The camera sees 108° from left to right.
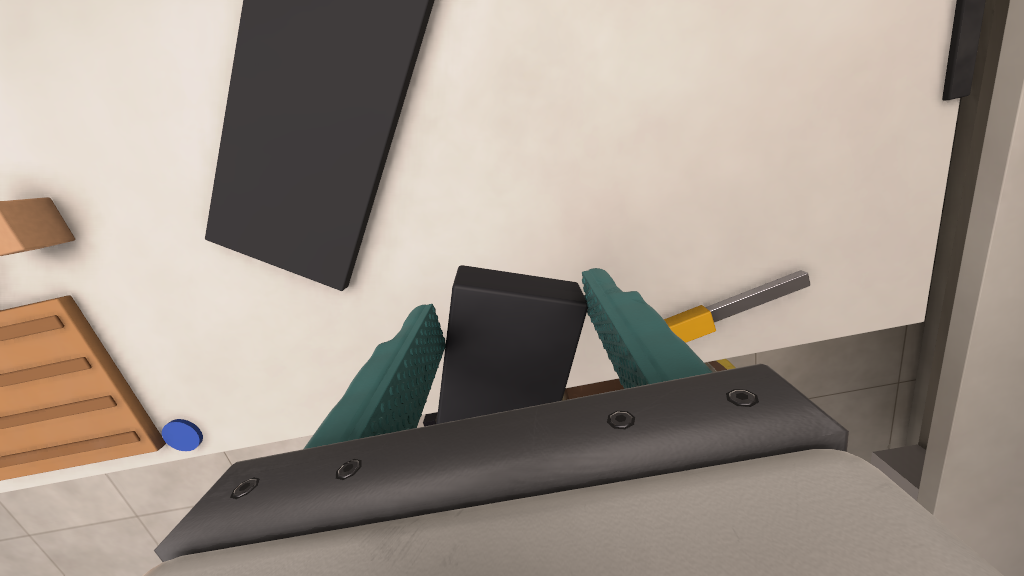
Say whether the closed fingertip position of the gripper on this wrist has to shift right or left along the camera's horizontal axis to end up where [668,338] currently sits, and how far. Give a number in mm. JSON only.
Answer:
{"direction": "right", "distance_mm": 45}

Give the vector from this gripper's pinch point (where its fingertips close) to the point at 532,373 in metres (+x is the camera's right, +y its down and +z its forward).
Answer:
(0.011, 0.033, 0.005)

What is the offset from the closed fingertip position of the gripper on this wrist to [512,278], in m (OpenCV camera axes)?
(0.001, -0.015, 0.003)

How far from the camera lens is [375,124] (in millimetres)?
359

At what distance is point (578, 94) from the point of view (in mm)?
368

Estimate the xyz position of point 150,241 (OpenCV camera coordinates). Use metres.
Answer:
(-0.401, -0.052, 0.414)

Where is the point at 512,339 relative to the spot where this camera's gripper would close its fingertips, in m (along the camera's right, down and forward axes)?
(0.001, 0.015, -0.003)

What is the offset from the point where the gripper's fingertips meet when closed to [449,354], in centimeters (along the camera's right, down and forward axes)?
(-3.1, 2.2, -0.1)

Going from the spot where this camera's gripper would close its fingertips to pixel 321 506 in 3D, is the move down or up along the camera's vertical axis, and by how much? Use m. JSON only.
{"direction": "down", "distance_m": 0.026}

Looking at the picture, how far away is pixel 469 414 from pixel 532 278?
80 mm

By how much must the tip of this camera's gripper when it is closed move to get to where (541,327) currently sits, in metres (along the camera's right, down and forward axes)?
(0.015, 0.008, -0.005)

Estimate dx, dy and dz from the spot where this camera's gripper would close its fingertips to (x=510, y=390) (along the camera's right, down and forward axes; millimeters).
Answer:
(-1, 43, 9)

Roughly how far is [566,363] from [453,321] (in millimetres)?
61

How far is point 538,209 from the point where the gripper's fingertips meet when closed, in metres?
0.241

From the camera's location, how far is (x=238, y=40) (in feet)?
1.103

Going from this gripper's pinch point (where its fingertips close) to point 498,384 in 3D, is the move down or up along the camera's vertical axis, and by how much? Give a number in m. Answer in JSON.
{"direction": "down", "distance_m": 0.039}

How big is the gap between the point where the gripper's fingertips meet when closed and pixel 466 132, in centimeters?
26.0

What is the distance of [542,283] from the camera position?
0.622 feet

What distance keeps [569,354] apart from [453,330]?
0.059 m

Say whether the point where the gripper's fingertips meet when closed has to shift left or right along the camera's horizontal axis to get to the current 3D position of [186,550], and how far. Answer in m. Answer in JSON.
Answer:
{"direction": "left", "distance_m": 0.053}
